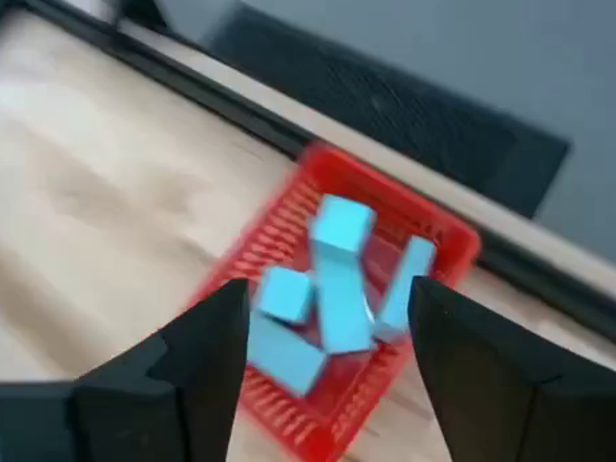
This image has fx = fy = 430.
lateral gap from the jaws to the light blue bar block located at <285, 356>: Left by 0.013 m
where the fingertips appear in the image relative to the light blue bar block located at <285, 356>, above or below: Above
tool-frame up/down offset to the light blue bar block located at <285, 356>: Down by 0.106 m
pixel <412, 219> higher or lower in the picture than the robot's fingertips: Higher
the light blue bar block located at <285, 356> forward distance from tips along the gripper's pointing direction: 0.115 m
